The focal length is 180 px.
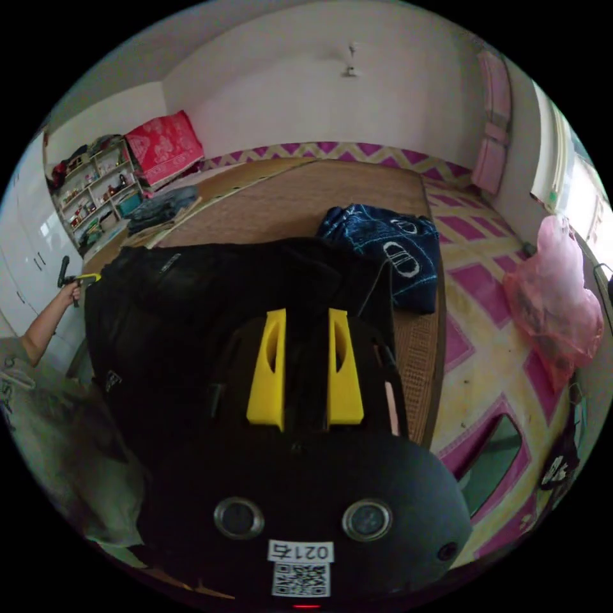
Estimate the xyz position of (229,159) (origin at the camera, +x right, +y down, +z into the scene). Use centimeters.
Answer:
(-96.5, -184.5, 162.2)

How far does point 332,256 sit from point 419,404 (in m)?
0.266

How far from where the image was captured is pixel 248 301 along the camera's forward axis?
290mm

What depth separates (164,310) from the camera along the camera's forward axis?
0.301m

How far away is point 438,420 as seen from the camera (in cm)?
17.8

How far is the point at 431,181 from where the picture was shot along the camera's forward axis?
904 millimetres

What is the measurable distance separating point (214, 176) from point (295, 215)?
1.431 metres

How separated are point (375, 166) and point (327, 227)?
1255 mm

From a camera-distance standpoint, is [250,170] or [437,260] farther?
[250,170]

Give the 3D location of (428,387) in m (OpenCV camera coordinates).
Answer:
(0.167, 0.108, 0.207)

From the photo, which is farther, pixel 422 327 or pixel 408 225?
pixel 408 225

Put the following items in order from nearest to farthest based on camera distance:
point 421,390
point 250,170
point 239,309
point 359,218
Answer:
point 421,390, point 239,309, point 359,218, point 250,170

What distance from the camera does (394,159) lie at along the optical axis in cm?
107.9

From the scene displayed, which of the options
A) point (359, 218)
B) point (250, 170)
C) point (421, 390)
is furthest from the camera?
point (250, 170)

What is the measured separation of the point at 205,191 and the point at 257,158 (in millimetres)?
1117

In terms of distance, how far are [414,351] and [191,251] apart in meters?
0.561

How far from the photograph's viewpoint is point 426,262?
28.1 cm

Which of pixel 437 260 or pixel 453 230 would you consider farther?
pixel 453 230

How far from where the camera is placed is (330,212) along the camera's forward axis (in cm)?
38.8

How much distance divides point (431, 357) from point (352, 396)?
0.792 ft

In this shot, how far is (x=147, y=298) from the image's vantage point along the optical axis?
0.328 m

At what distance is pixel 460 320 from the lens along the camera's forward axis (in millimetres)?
267

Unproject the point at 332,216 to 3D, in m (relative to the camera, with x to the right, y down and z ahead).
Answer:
(0.054, -0.213, 0.375)
